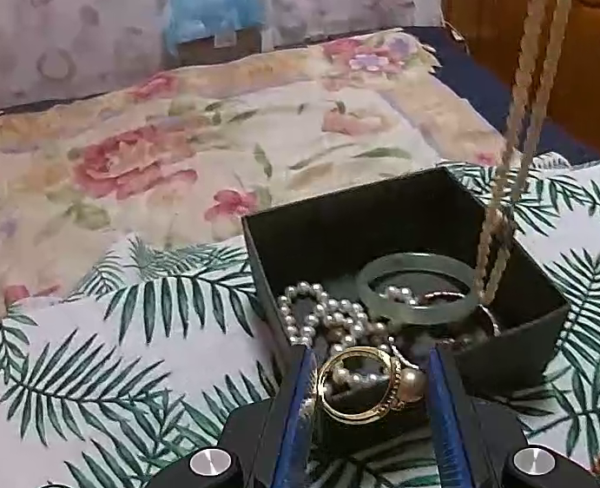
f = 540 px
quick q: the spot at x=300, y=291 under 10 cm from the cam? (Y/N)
N
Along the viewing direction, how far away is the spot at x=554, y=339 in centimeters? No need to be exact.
24
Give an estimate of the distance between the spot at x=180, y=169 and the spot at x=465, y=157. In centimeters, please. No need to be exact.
54
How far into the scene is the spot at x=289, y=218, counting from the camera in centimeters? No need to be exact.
30
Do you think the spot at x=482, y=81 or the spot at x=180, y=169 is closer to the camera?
spot at x=180, y=169
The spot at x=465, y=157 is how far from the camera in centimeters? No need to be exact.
94
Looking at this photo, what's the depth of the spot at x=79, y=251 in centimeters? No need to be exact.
83
